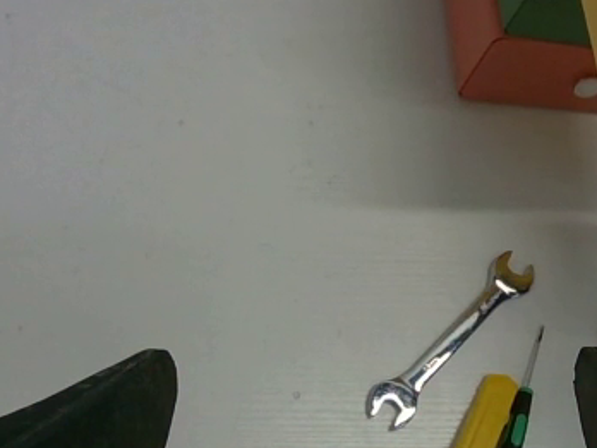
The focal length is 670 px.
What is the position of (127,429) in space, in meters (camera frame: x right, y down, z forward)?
(-0.032, 0.039, 0.128)

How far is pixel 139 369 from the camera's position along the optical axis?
135 mm

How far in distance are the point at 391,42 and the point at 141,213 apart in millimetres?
224

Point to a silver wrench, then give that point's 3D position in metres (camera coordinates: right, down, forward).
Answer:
(450, 347), at (0.096, 0.078, 0.411)

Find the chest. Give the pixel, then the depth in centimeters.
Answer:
[515,59], 45.3 centimeters

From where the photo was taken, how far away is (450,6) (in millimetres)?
512

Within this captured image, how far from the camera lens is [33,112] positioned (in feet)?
1.394

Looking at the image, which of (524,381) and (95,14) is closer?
(524,381)

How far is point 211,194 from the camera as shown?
0.425 metres

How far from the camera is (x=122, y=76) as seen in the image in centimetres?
44.6

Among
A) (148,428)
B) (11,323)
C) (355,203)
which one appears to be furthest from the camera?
(355,203)

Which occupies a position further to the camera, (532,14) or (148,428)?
(532,14)

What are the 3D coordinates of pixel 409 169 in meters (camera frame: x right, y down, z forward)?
(0.076, -0.037, 0.461)

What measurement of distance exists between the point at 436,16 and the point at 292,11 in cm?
11.3

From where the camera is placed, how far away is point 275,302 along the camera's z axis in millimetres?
404

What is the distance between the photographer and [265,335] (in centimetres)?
39.5

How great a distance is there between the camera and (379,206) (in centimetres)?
44.4

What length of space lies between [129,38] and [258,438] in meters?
0.265

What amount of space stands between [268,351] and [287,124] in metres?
0.153
